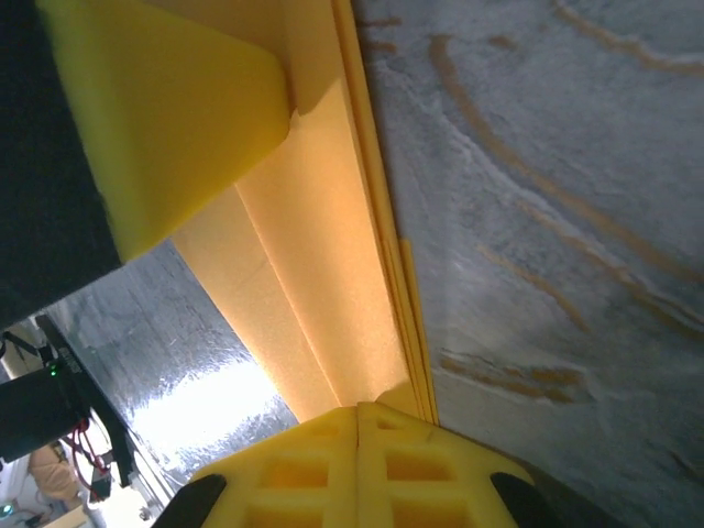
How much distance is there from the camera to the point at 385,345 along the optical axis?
0.080 metres

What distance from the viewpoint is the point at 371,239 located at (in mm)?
74

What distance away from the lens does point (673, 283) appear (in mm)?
47

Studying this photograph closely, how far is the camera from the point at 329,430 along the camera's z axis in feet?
0.263

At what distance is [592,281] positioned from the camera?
53 millimetres

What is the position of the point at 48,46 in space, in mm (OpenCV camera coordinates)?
(-34, -24, 47)

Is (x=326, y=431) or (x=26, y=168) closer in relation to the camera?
(x=26, y=168)

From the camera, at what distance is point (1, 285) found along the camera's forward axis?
54mm

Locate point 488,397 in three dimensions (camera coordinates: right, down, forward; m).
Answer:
(0.022, 0.022, 0.070)

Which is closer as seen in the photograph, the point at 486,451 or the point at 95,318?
the point at 486,451

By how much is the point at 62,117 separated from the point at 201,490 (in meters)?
0.052

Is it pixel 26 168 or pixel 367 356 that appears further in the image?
pixel 367 356

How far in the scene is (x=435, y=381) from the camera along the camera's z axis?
0.253 ft

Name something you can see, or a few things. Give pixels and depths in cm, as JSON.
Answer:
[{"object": "stacked folded layers", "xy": [319, 241], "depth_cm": 8.6}]

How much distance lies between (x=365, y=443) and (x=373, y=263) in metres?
0.031

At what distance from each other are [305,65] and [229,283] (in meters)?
0.068

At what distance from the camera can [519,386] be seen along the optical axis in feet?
0.213

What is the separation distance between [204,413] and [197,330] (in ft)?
0.139
